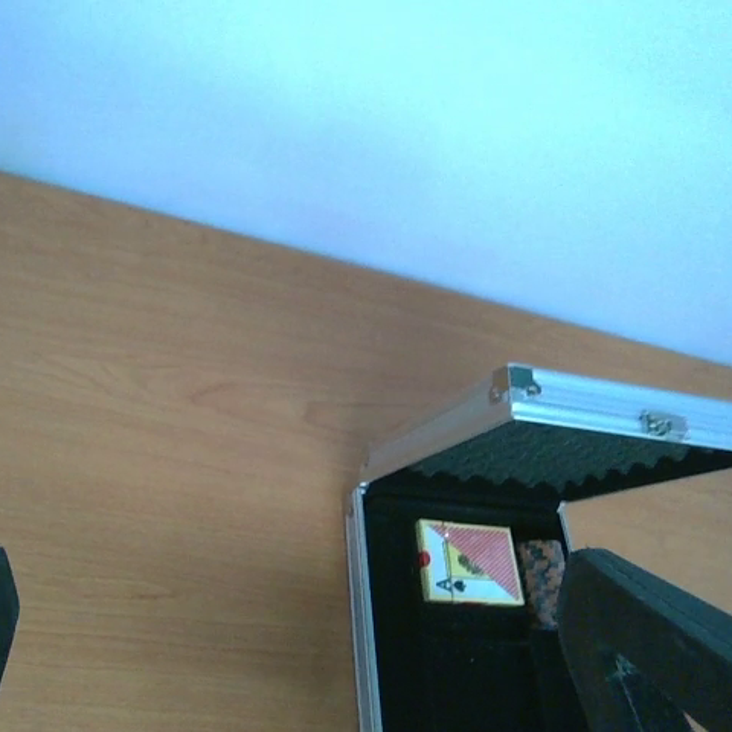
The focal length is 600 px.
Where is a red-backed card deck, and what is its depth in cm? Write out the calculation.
Position in the image: (468, 565)
Endpoints: (468, 602), (472, 525)
Size in the image = sqrt((472 - 468)^2 + (602 - 525)^2) = 77 px
Actual size: about 6.4 cm
Distance from the camera = focal length * actual size / size in the image = 600 * 6.4 / 77 = 49.9 cm
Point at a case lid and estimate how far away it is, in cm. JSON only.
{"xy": [540, 433], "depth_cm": 34.6}
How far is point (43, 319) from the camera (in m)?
0.523
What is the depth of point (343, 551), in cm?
49.8
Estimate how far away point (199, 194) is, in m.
0.614
